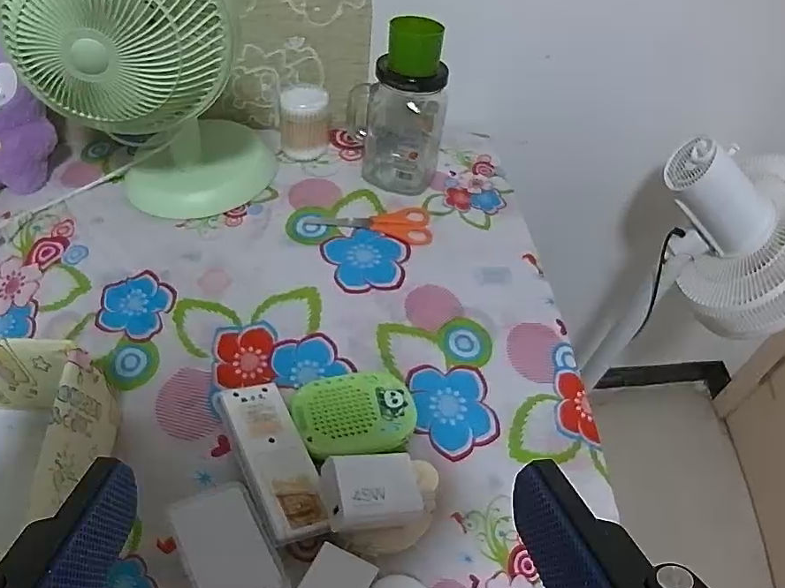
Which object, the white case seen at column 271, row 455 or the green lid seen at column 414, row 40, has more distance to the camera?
the green lid

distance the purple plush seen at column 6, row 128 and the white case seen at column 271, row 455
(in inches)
19.0 inches

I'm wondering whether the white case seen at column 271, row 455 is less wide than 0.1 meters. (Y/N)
Y

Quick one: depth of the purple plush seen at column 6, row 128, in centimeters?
52.3 centimeters

